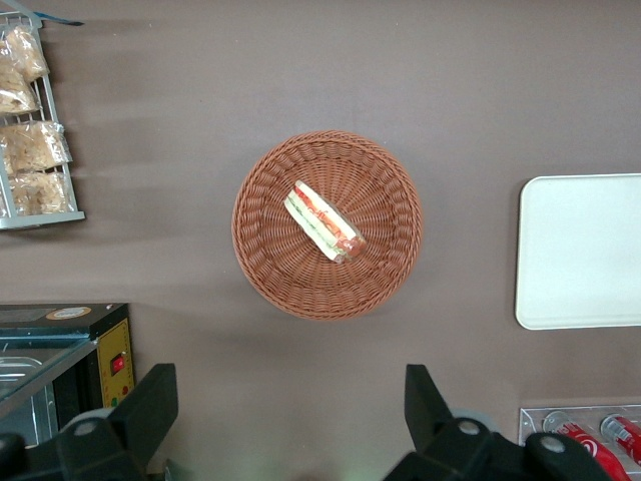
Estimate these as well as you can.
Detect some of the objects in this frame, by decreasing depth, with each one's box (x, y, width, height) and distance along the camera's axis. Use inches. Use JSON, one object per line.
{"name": "red soda can", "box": [543, 411, 88, 70], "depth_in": 26.8}
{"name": "white rectangular tray", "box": [516, 173, 125, 157], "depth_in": 24.9}
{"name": "brown wicker basket", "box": [232, 131, 191, 190], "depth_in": 23.6}
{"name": "bagged bread", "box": [9, 172, 63, 43], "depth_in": 21.7}
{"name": "wrapped sandwich", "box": [284, 180, 82, 84], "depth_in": 21.6}
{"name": "bagged bread", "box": [0, 121, 71, 53], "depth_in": 21.5}
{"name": "bagged bread", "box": [6, 25, 43, 57], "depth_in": 20.8}
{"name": "black yellow toaster oven", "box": [0, 304, 134, 141], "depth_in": 18.7}

